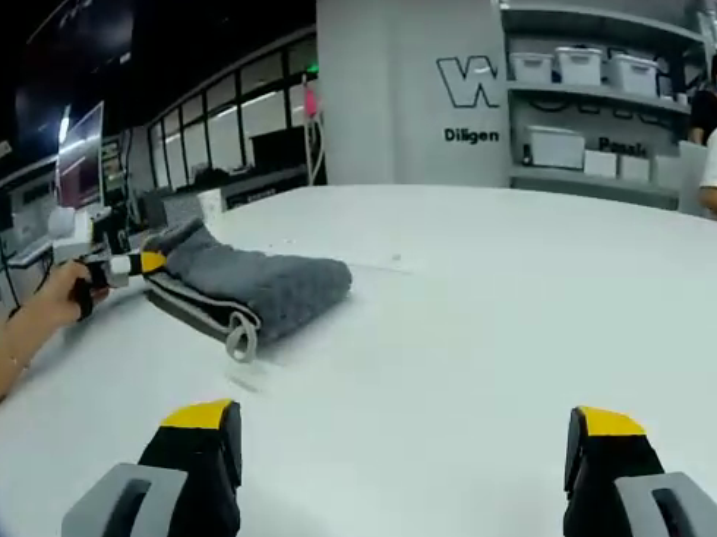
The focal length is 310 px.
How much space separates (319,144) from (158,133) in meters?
5.219

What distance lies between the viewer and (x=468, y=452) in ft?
0.450

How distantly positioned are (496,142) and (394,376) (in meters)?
2.469

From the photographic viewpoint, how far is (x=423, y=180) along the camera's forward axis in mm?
2601

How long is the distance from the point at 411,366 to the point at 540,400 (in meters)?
0.094

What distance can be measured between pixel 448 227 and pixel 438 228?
1.9 centimetres

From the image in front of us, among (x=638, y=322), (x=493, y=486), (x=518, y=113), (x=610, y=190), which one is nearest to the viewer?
(x=493, y=486)

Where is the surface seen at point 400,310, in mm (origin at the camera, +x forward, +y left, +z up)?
(284, -39, -40)

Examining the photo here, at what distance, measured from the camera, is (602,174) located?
144.1 centimetres

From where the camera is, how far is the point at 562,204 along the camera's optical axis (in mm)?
606

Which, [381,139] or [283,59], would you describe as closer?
[381,139]

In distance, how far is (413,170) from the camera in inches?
102.58

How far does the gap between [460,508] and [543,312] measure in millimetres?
198

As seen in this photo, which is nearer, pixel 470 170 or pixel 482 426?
pixel 482 426

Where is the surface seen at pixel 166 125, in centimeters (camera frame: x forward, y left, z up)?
(512.1, 417.5, 297.8)

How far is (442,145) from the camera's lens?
2.397m

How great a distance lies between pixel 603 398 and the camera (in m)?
0.140

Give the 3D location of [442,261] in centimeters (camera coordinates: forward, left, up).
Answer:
(37.9, -10.5, 0.9)

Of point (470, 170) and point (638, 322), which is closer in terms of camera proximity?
point (638, 322)

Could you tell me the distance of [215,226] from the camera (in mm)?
762

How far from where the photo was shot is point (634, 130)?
4.828 feet

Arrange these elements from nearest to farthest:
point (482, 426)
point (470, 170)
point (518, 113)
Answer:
1. point (482, 426)
2. point (518, 113)
3. point (470, 170)

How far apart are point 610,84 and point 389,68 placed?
1.775m
